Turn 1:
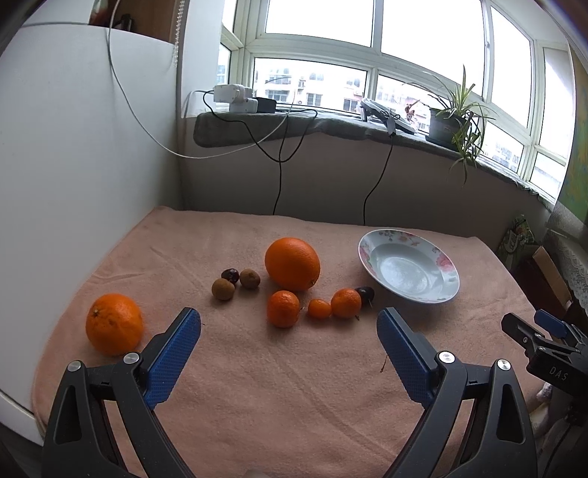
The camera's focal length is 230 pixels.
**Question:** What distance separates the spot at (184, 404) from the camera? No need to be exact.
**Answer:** approximately 6 inches

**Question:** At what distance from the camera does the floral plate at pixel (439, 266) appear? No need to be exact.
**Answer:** approximately 13 inches

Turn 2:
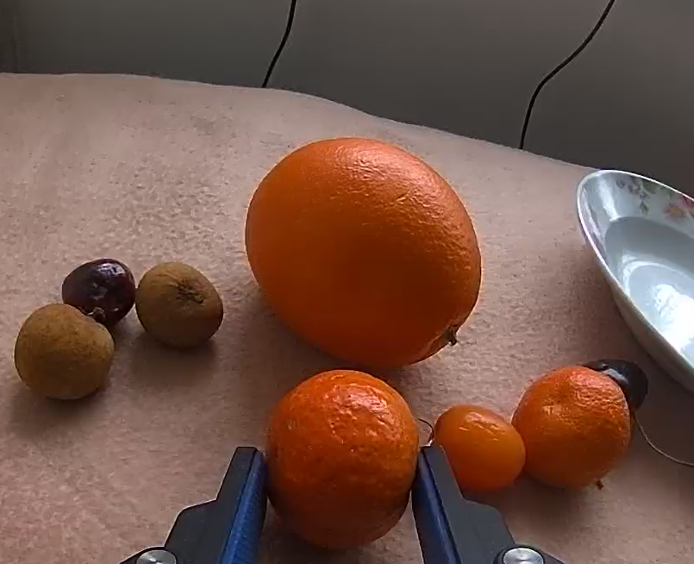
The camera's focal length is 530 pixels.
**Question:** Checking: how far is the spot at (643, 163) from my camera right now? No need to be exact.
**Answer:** approximately 20 inches

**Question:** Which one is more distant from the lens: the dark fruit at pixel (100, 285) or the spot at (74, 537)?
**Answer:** the dark fruit at pixel (100, 285)

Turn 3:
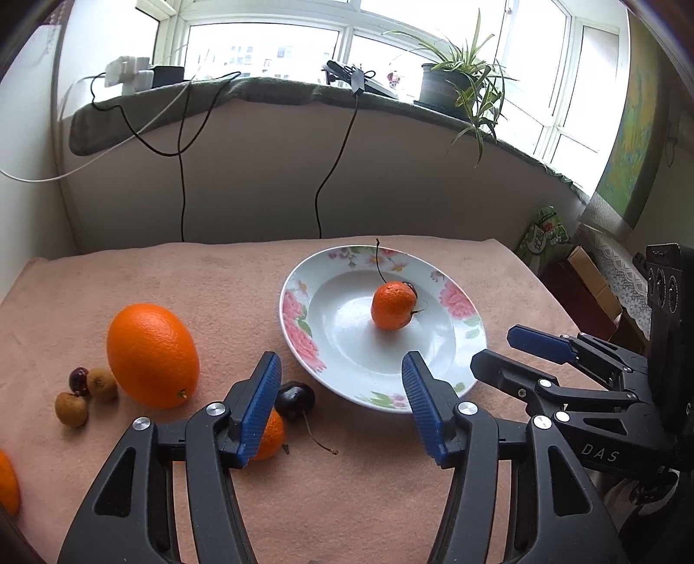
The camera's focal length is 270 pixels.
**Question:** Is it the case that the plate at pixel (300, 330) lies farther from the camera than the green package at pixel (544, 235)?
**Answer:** nope

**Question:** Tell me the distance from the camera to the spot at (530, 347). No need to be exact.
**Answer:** approximately 6 inches

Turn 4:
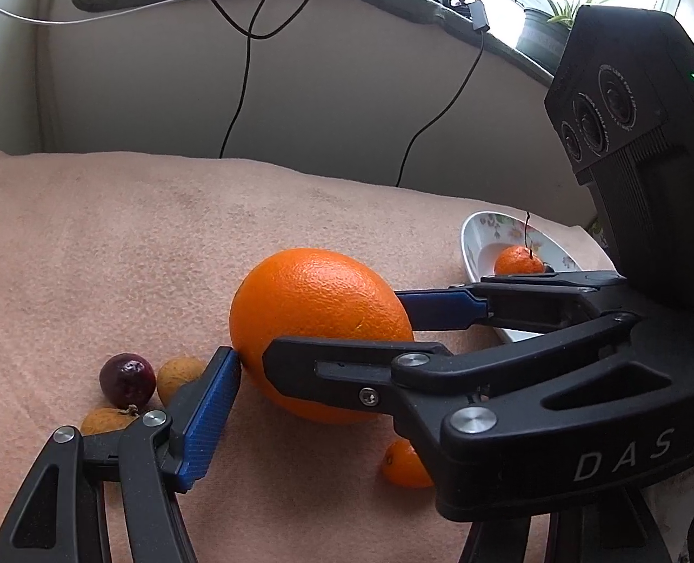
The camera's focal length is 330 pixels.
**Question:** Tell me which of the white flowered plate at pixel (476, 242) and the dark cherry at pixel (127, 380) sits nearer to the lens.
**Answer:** the dark cherry

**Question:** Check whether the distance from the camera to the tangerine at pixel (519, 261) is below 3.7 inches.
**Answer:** nope

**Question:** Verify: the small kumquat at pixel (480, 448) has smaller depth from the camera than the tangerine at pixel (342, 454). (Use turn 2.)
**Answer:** nope

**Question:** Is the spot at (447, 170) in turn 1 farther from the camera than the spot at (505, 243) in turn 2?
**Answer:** yep

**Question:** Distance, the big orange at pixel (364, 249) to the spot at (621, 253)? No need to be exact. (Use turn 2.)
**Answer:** approximately 7 inches

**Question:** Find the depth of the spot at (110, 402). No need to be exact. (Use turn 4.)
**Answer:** approximately 4 inches

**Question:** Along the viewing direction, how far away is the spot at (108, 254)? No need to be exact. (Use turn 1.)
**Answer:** approximately 11 inches

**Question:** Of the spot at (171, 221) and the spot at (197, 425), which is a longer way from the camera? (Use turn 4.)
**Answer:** the spot at (171, 221)

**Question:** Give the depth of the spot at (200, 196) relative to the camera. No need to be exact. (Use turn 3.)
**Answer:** approximately 14 inches

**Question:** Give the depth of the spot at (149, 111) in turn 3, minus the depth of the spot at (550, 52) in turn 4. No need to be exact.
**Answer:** -6 inches

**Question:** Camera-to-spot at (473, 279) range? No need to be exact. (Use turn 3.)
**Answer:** approximately 13 inches

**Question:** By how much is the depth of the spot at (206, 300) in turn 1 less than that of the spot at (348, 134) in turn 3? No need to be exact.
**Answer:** 4 inches

